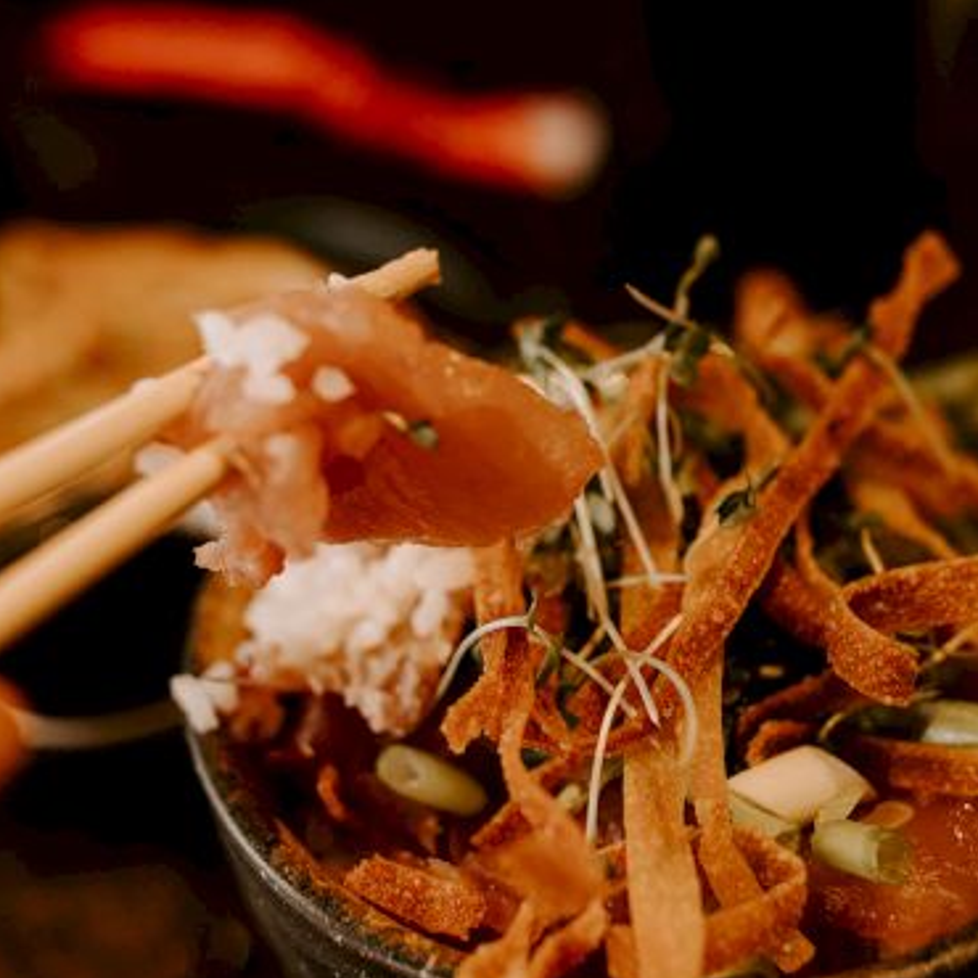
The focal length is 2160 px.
Could you tell me how far apart the spot at (202,860) and the crispy fried strip located at (799,471) really are (centimetres)? Format: JSON
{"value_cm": 11.6}

Order the crispy fried strip located at (799,471) and the spot at (202,860) by distance to the camera: which is closest? Format: JSON
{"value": "crispy fried strip located at (799,471)"}

Which is further off, the spot at (101,757) or the spot at (276,683)? Format: JSON
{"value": "spot at (101,757)"}

